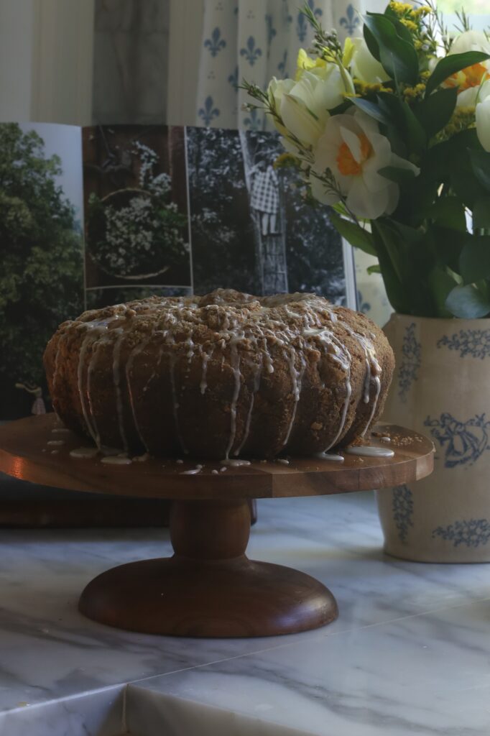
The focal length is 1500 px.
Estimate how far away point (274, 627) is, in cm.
108.4
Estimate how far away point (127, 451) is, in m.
1.079
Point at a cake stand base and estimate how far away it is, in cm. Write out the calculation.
Position in the image: (207, 583)
Edge pixels: (88, 583), (329, 590)
Apparent size = √((329 - 88)² + (590 - 583)²) = 241 px
Actual size ≈ 17.7 cm
Distance from the camera = focal length × actual size / apparent size = 1500 × 17.7 / 241 = 110.2 cm
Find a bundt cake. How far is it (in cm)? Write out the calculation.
Position in the image: (220, 374)
Edge pixels: (47, 374), (391, 374)
Apparent size = 391 - 47 = 344 px
Actual size ≈ 24.4 cm
Distance from the camera = focal length × actual size / apparent size = 1500 × 24.4 / 344 = 106.4 cm
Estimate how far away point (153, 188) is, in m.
1.468
